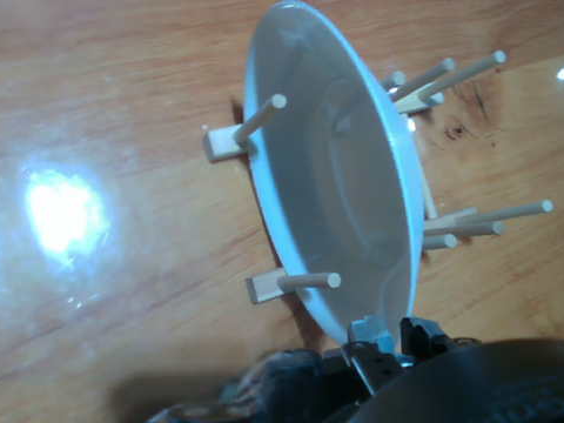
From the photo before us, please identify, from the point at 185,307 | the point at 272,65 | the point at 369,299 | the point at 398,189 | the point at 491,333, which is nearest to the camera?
the point at 398,189

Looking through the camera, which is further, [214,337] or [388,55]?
[388,55]

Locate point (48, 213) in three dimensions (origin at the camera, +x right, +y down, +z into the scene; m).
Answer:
(-0.156, 0.001, 0.363)

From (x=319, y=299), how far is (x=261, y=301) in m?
0.05

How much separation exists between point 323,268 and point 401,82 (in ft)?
0.44

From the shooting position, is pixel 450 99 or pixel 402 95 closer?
pixel 402 95

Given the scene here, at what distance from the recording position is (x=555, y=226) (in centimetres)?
51.2

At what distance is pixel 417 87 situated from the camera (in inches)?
15.18

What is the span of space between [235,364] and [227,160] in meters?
0.15

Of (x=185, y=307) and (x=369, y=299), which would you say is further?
(x=185, y=307)

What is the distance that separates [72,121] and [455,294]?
1.110 feet

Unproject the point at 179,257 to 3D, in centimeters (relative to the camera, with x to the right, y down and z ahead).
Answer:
(-7.4, 3.4, 38.8)

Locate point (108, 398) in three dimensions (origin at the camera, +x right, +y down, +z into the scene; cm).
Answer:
(-11.5, 12.5, 36.0)

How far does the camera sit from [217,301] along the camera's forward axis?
393 millimetres

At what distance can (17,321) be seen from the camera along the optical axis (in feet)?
1.14

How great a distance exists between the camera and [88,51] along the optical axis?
1.266ft

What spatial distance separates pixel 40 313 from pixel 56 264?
0.03 m

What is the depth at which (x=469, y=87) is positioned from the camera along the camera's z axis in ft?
1.64

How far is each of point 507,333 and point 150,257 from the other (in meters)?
0.32

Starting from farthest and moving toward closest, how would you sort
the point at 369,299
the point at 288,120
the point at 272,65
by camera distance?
the point at 288,120 > the point at 272,65 > the point at 369,299

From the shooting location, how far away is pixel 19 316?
350 mm

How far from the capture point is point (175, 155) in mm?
397

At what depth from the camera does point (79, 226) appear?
369mm
